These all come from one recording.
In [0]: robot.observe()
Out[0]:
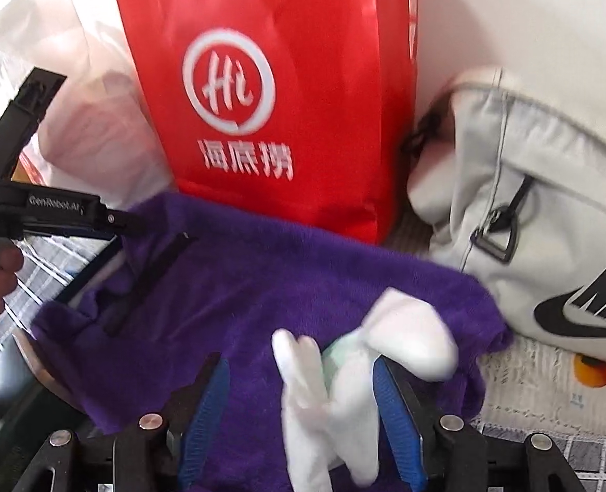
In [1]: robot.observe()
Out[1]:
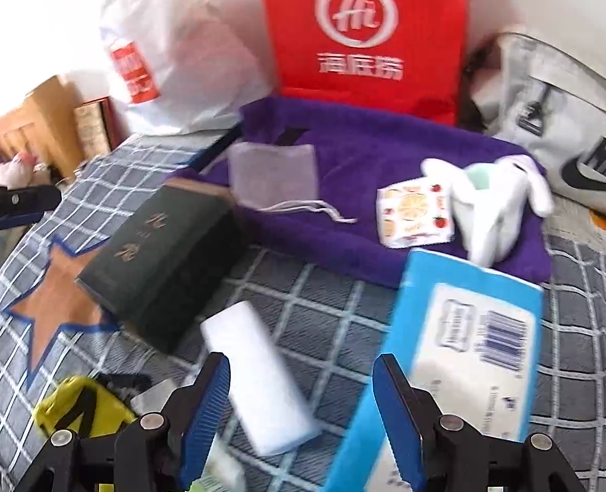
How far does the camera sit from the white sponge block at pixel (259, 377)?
14.6 cm
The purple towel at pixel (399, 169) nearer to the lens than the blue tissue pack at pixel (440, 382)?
Nope
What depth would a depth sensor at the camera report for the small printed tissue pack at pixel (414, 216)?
25.2 cm
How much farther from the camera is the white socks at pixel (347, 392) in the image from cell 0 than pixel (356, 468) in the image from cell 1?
2.7 cm
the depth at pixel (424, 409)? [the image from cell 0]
7.6 cm
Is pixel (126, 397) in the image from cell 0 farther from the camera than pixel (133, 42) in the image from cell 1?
Nope
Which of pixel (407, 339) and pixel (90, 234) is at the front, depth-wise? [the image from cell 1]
Pixel (407, 339)
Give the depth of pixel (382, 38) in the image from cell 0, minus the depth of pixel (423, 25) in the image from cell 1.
-9.8 cm
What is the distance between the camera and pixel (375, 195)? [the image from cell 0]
23.0 cm
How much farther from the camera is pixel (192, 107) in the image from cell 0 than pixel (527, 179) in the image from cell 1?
4.4 cm
